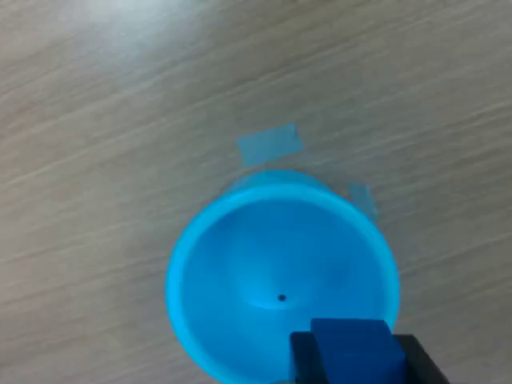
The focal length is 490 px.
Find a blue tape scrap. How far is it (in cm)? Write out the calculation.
Location: (262, 147)
Endpoints: (241, 153), (298, 134)
Span in the image = sqrt((298 - 241)^2 + (153 - 134)^2) = 60 px
Actual span ≈ 3.3 cm
Distance = focal length * actual span / span in the image = 490 * 3.3 / 60 = 26.9 cm
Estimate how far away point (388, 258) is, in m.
0.202
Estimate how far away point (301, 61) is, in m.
0.257
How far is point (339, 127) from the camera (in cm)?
26.5
